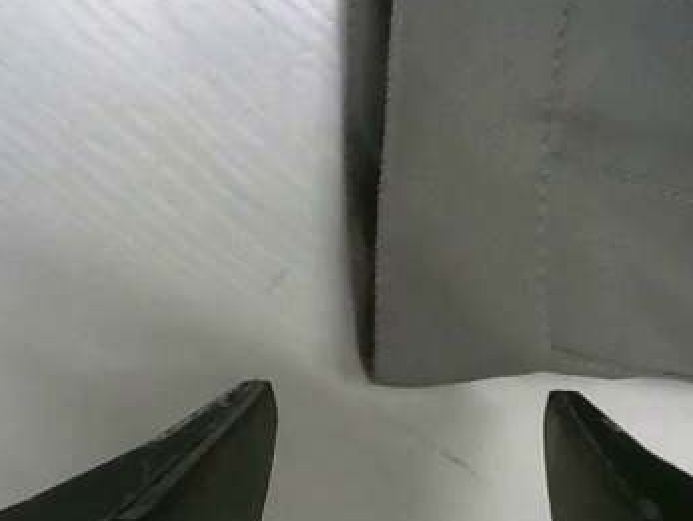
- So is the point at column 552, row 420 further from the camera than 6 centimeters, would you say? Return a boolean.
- true
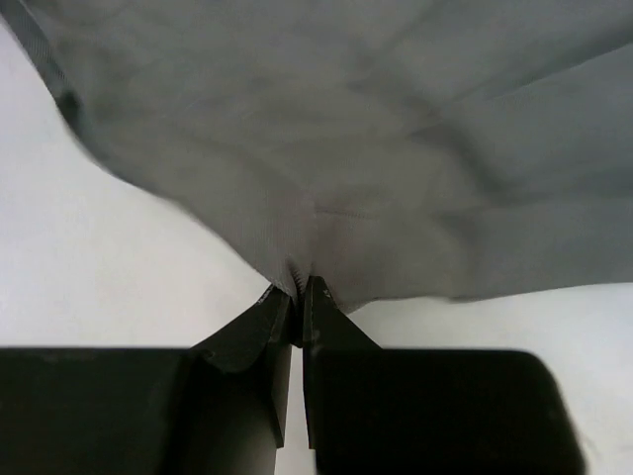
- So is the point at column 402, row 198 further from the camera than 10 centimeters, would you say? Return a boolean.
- true
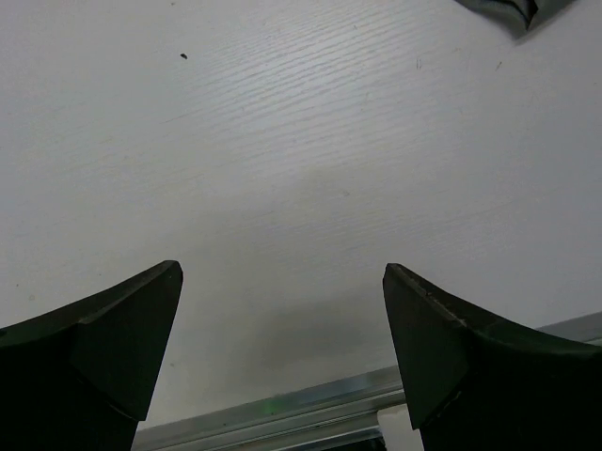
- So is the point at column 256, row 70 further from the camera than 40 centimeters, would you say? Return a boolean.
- false
